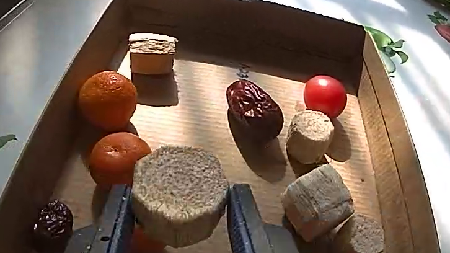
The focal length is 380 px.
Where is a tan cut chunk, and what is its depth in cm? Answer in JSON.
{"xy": [179, 203], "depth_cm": 10.9}
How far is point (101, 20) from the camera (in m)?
0.254
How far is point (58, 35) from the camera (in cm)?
27.6
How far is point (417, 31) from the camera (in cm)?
37.3
